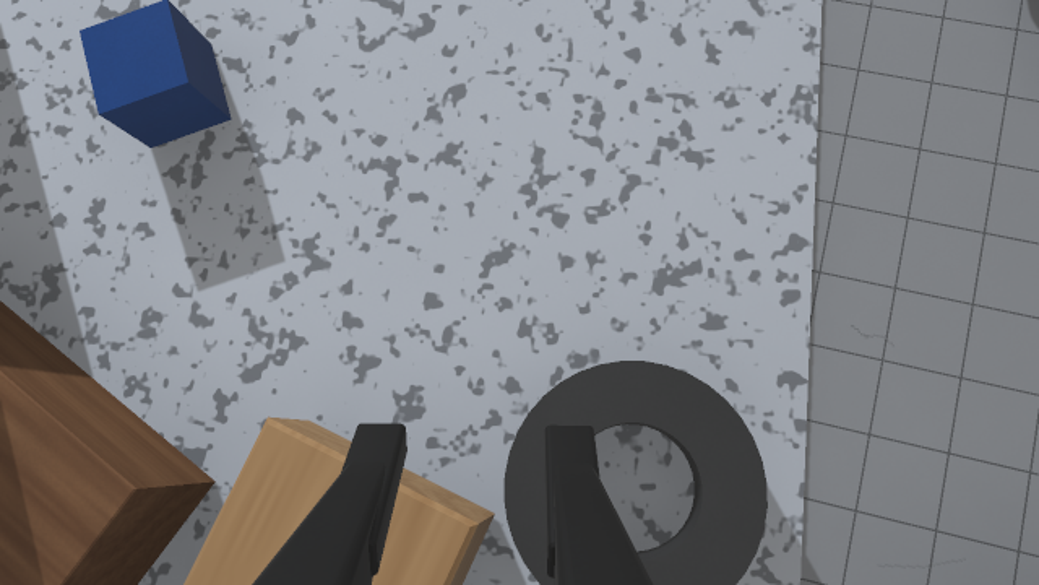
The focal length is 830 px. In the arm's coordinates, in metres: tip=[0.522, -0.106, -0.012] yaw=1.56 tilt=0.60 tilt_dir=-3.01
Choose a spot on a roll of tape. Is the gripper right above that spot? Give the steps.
Roll of tape: at (695, 424)
Spot straight below the gripper: (511, 440)
Error right in the image ≈ 0.046 m
Error up in the image ≈ 0.004 m
Image right, in the arm's axes = (cos(yaw), sin(yaw)) = (cos(1.56), sin(1.56)) = (0.011, 1.000)
Image up, in the arm's axes = (-sin(yaw), cos(yaw)) = (-1.000, 0.011)
Move = error right × image right + error up × image up = 0.046 × (0.011, 1.000) + 0.004 × (-1.000, 0.011) = (-0.003, 0.046) m
Goal = tip + move = (0.522, -0.106) + (-0.003, 0.046) = (0.519, -0.060) m
Distance to move = √((-0.003)² + 0.046²) = 0.046 m
Lined up (within 0.02 m)? 0.046 ≥ 0.02, so no
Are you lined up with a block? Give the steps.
Block: at (155, 75)
Spot straight below the gripper: (511, 440)
Error right in the image ≈ -0.094 m
Error up in the image ≈ 0.095 m
Image right, in the arm's axes = (cos(yaw), sin(yaw)) = (cos(1.56), sin(1.56)) = (0.011, 1.000)
Image up, in the arm's axes = (-sin(yaw), cos(yaw)) = (-1.000, 0.011)
Move = error right × image right + error up × image up = -0.094 × (0.011, 1.000) + 0.095 × (-1.000, 0.011) = (-0.096, -0.093) m
Goal = tip + move = (0.522, -0.106) + (-0.096, -0.093) = (0.426, -0.199) m
Distance to move = √((-0.096)² + (-0.093)²) = 0.134 m
Lined up (within 0.02 m)? 0.134 ≥ 0.02, so no
